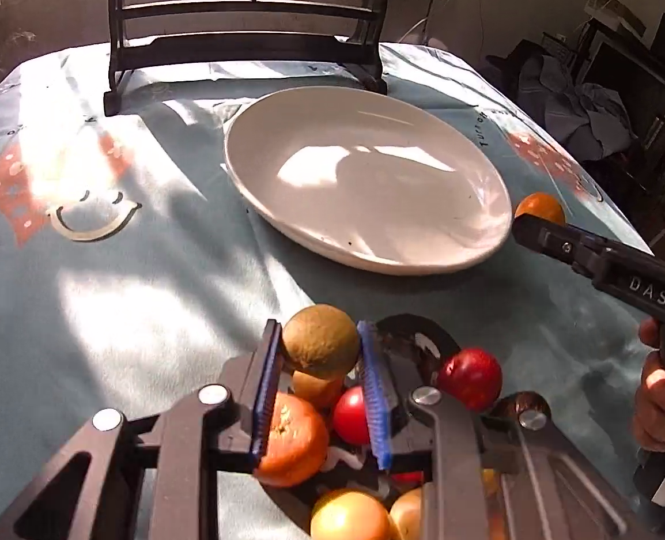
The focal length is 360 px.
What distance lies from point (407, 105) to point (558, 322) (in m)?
0.28

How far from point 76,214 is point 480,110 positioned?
51.8 cm

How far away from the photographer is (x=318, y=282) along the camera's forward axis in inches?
9.26

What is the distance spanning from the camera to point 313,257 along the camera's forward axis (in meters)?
0.25

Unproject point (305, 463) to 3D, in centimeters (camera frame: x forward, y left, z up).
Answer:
(14.0, 1.1, -8.6)

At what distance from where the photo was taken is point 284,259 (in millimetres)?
240

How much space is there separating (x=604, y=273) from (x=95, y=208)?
0.32m

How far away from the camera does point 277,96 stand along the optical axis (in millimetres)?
320

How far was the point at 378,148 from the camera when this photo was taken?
344 mm

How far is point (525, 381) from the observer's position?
0.21 m

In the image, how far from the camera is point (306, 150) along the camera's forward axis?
12.39 inches

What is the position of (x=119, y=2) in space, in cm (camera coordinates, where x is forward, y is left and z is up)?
(26.3, 24.5, 30.2)

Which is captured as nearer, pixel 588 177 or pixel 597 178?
pixel 588 177

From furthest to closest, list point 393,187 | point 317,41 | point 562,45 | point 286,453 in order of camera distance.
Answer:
point 562,45, point 317,41, point 393,187, point 286,453

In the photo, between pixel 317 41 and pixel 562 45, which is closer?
pixel 317 41

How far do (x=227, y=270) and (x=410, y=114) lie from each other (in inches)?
10.79

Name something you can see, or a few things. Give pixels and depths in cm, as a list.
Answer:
- kiwi (319, 340): 10.4 cm

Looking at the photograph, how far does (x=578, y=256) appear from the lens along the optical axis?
14.8 cm
